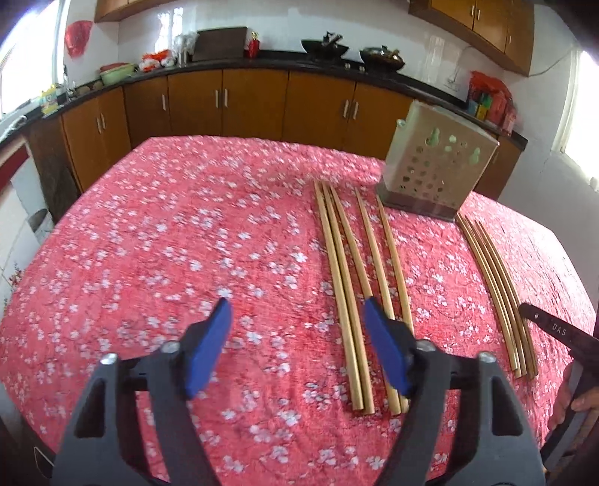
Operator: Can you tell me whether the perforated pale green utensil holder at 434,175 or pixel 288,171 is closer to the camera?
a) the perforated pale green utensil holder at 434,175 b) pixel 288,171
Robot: a)
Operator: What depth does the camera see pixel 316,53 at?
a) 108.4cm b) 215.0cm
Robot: a)
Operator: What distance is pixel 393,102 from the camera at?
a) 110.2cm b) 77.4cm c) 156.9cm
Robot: a)
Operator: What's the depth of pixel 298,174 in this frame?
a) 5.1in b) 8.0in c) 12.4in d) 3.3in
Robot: c)
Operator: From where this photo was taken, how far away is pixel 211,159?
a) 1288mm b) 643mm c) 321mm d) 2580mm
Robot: c)
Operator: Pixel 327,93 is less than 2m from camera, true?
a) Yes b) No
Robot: a)
